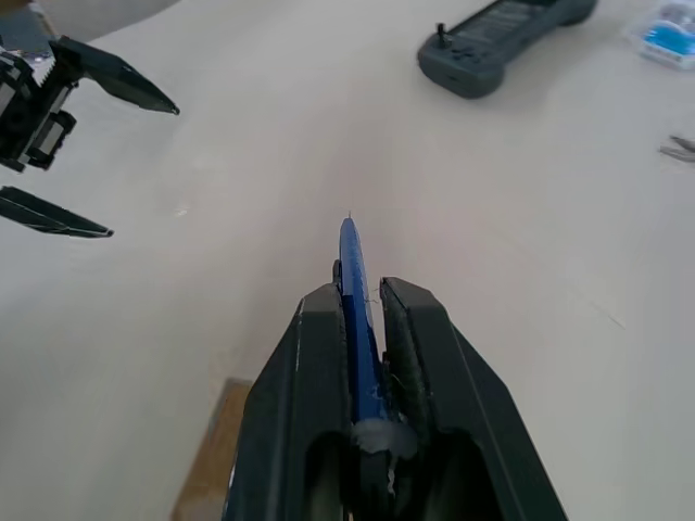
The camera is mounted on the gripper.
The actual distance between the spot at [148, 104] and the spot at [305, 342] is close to 10.4 inches.
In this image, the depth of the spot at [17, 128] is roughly 9.4 inches.
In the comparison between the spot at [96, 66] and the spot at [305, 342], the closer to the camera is the spot at [305, 342].
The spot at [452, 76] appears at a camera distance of 16.1 inches.
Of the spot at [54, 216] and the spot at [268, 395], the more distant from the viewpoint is the spot at [54, 216].
